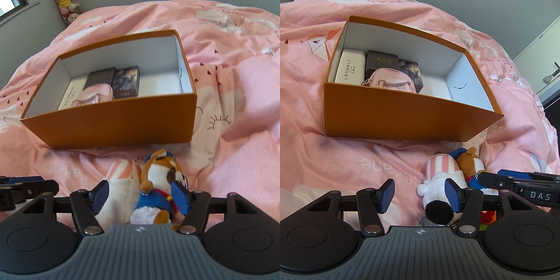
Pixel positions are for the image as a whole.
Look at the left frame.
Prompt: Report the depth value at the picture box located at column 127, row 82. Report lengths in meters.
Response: Roughly 0.340 m.

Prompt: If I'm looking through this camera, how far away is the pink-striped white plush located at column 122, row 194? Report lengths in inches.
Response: I'd say 7.3 in.

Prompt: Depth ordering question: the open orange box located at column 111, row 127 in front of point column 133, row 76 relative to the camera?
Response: Yes

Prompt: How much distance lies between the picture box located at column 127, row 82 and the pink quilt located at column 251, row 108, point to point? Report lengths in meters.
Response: Straight line: 0.258 m.

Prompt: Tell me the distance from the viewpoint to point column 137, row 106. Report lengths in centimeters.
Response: Close to 19.5 cm.

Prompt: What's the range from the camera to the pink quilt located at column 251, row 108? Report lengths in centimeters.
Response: I'd say 18.8 cm.

